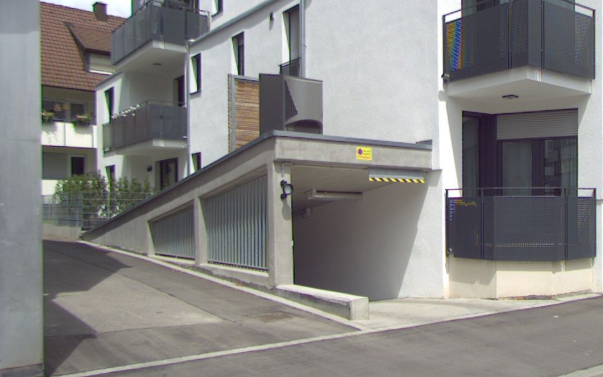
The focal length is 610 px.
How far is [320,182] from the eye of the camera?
11.4 metres

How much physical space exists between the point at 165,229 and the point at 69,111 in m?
23.4

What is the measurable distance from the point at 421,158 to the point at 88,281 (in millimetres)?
5780

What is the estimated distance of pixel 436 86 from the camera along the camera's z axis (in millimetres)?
10666

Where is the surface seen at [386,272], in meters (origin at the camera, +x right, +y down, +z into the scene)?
(1.67, 1.59, 11.90)

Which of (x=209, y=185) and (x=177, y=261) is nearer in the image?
(x=209, y=185)

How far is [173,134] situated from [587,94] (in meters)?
13.3

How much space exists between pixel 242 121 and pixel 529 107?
576cm

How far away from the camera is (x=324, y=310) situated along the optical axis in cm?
794

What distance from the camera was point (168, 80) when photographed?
78.8 ft

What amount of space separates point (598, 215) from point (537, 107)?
2172 mm

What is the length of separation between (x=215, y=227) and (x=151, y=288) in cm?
216

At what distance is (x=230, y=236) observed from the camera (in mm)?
10973

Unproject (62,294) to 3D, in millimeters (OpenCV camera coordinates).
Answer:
(-3282, 1427, 9034)

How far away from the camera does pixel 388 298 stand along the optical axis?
11184 millimetres

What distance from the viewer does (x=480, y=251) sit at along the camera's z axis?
9.90 metres

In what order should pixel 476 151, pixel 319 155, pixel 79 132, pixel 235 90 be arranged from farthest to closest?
pixel 79 132
pixel 235 90
pixel 476 151
pixel 319 155

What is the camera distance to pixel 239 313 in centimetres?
791

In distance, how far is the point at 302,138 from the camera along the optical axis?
30.9ft

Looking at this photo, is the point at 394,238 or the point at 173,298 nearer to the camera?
the point at 173,298

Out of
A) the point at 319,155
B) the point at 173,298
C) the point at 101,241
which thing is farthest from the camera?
the point at 101,241

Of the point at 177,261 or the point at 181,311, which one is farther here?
the point at 177,261

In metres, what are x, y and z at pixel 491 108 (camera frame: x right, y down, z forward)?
(3.55, -1.45, 11.18)
